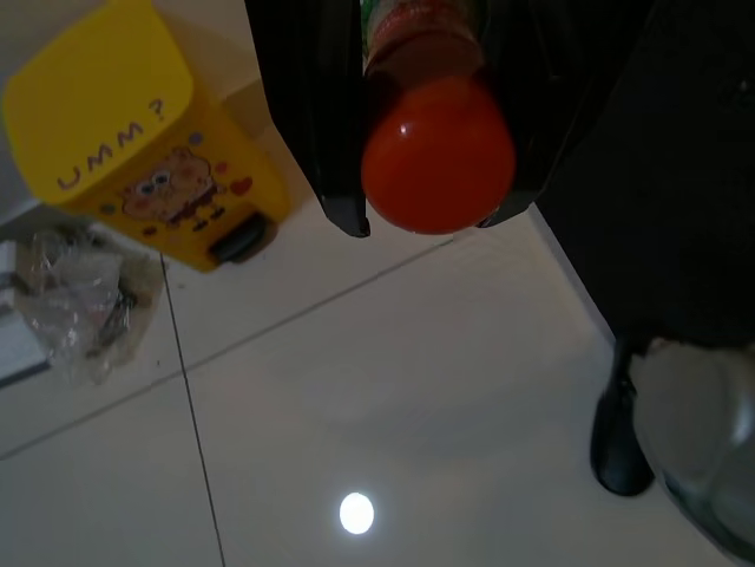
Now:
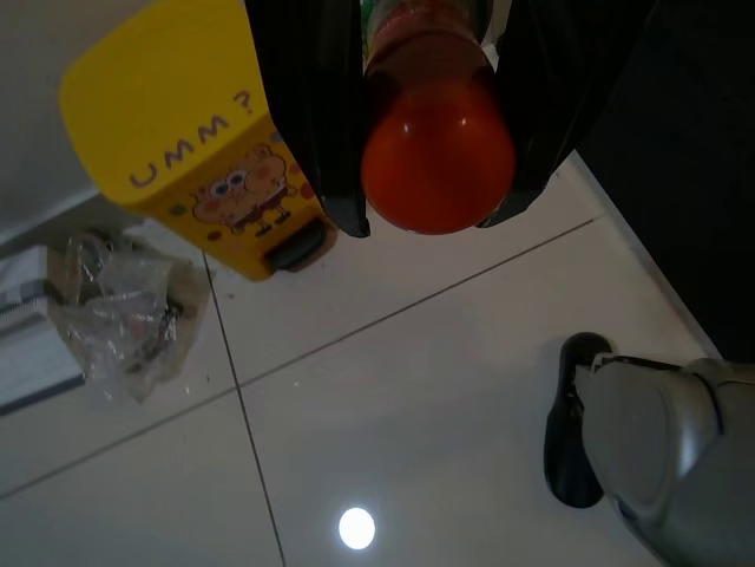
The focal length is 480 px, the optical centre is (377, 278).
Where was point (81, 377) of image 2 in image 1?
[47, 362]
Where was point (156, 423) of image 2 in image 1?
[113, 403]
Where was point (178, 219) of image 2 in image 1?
[111, 216]
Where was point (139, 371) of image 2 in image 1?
[98, 356]
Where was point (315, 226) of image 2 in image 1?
[255, 221]
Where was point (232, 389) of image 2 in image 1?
[179, 372]
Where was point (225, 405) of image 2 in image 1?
[172, 388]
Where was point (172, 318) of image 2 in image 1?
[126, 307]
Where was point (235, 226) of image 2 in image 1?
[169, 221]
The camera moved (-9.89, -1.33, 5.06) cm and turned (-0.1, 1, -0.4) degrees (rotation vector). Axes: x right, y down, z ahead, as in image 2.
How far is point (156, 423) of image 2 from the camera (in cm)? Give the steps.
Same point in image 1: (113, 403)
Lens distortion: small
Without the rotation = (113, 403) rotated by (0.1, -1, 0.4) degrees = (101, 401)
Disparity in x = 101 - 156 = -55 px
Pixels from centre = 101 - 377 = -276 px
Depth = (focal length * move right - pixels from centre * move ahead) / disparity = (480 * (-9.89) - (-276) * 5.06) / (-55) = (-4747.2 - (-1396.56)) / (-55) = -3350.64 / (-55) = 60.9 cm
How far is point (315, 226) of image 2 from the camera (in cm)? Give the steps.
Same point in image 1: (255, 221)
Lens distortion: small
Without the rotation = (255, 221) rotated by (0.1, -1, 0.4) degrees = (246, 219)
Disparity in x = 246 - 315 = -69 px
Pixels from centre = 246 - 377 = -131 px
Depth = (focal length * move right - pixels from centre * move ahead) / disparity = (480 * (-9.89) - (-131) * 5.06) / (-69) = (-4747.2 - (-662.86)) / (-69) = -4084.34 / (-69) = 59.2 cm
